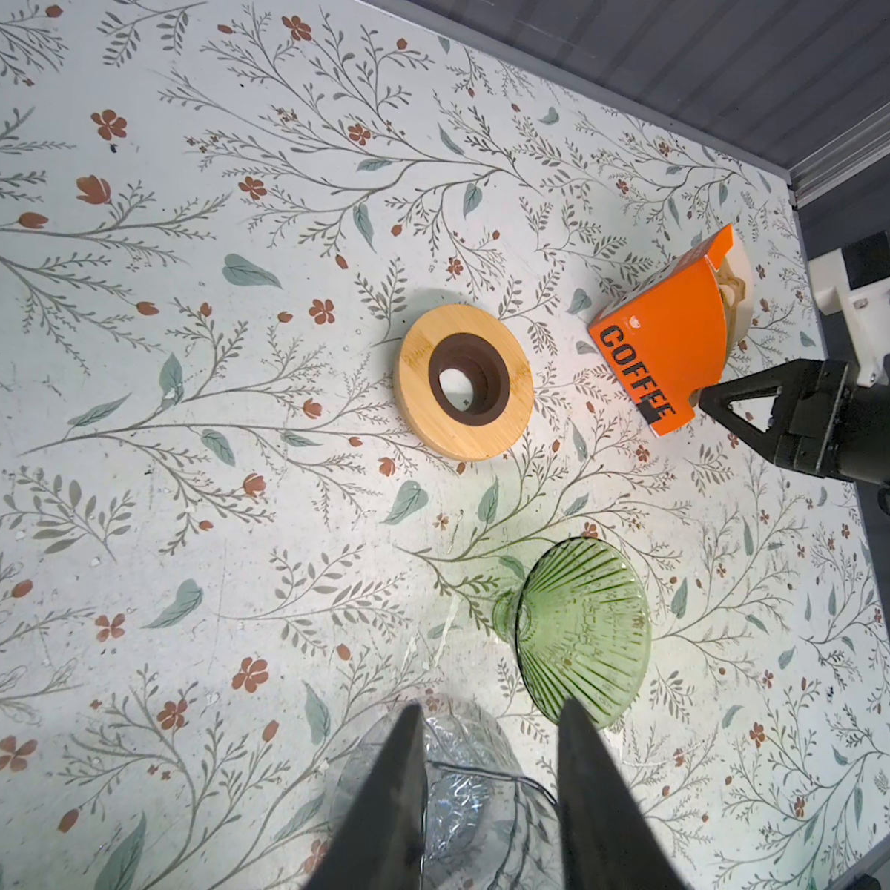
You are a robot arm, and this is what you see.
gripper has to go left to reach the box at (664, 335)? Return a boolean. -> false
What's the z-distance of the green ribbed dripper from the camera (inches)? Use a full sentence. -> The estimated depth of the green ribbed dripper from the camera is 12.6 inches.
How much lateral travel brings the tool tip in line with the green ribbed dripper (inches)? Use a full sentence. -> With respect to the gripper tips, the lateral displacement of the green ribbed dripper is 2.3 inches right.
How much more must the gripper move forward for its fingers to be level with the box (inches)? Use a full sentence. -> The approach depth from the fingertips to the box is about 12.3 inches.
